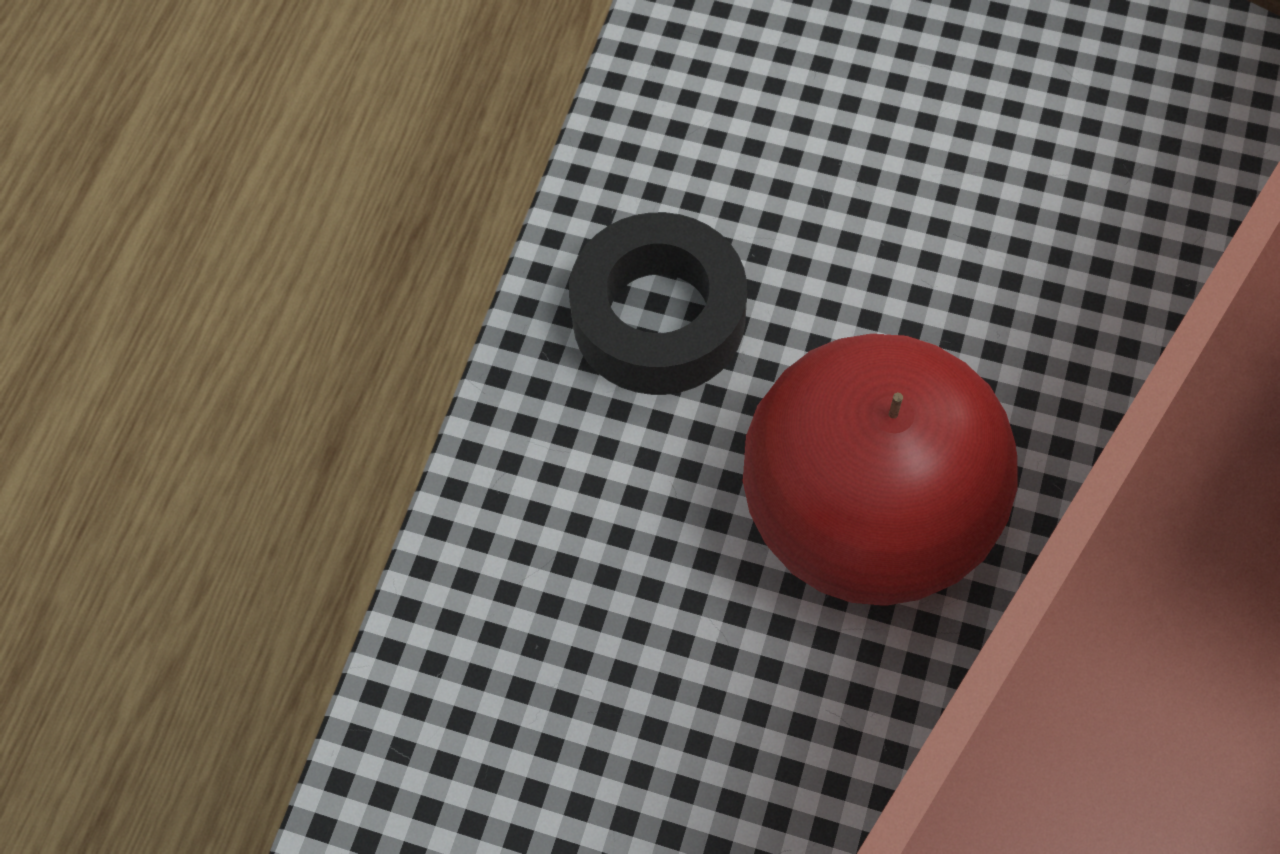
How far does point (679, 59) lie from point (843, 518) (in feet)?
0.687

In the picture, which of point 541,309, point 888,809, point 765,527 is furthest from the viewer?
point 541,309

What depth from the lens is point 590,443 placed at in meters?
0.489

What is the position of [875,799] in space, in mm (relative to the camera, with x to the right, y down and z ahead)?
(65, 104, 440)

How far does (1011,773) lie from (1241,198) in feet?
0.695

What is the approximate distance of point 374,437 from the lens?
3.809 feet

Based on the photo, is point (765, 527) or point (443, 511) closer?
point (765, 527)

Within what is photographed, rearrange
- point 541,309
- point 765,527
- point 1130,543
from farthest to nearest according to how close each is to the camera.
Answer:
point 541,309 > point 1130,543 > point 765,527

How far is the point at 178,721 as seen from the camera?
1074 millimetres

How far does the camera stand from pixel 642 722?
1.479 feet

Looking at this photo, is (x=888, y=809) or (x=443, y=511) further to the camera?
(x=443, y=511)

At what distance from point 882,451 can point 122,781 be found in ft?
2.624

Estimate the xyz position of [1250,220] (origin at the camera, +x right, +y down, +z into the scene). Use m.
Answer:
(0.145, -0.049, 0.377)

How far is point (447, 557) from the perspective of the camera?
0.474m

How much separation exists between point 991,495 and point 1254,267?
15.3 cm

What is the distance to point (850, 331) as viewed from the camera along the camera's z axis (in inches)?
19.80

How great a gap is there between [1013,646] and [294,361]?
3.037 feet

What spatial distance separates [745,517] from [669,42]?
181mm

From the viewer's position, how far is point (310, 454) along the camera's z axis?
1.156 meters

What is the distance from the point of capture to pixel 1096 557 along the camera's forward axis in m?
0.465

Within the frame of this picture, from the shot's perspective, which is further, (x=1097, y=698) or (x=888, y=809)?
(x=1097, y=698)

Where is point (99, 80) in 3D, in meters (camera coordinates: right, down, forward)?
(-0.447, -0.286, 1.307)

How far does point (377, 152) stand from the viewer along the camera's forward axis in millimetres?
1269
